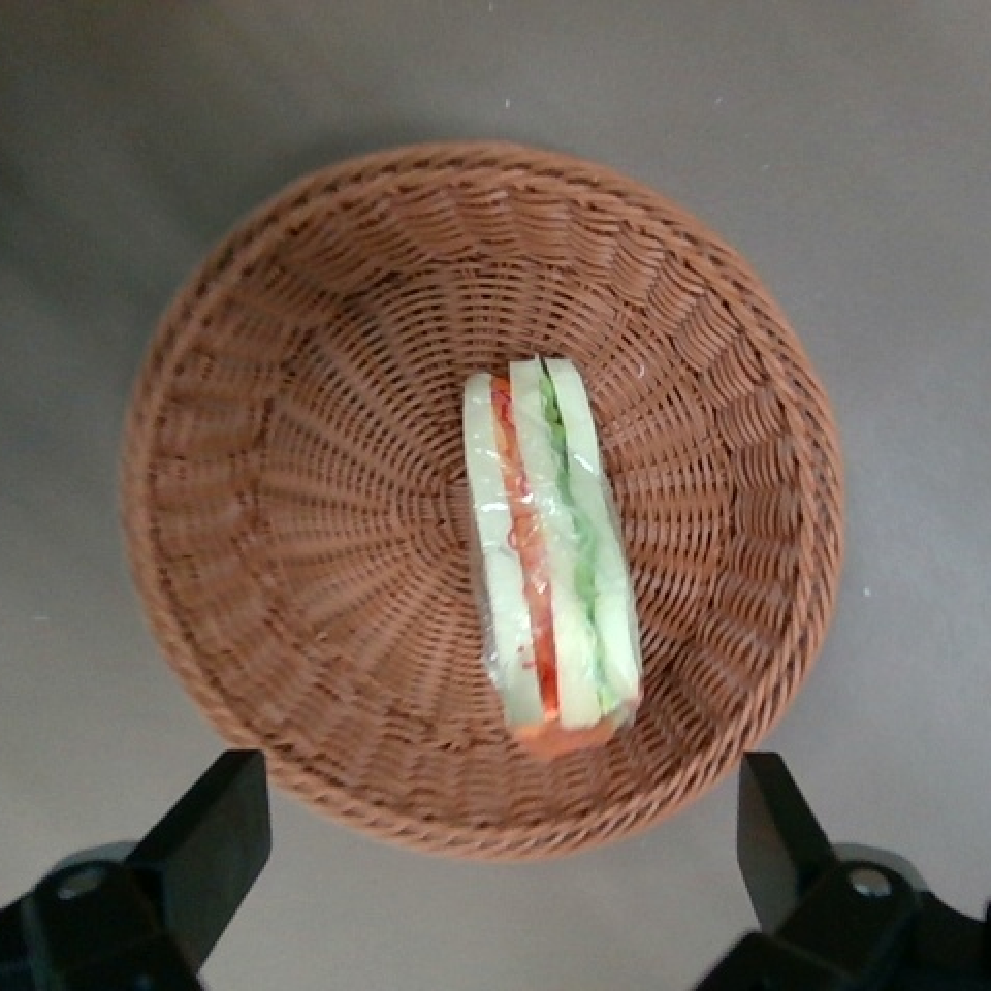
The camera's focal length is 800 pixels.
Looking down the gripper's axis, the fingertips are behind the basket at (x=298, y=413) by 208 millimeters.
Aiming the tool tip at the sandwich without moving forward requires 8 millimeters right and 17 millimeters up.
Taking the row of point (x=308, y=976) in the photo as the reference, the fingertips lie above it.
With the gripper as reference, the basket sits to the left.
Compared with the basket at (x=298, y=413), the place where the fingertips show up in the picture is lower.
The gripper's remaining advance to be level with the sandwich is 115 millimeters.
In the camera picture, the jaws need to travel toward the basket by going up.
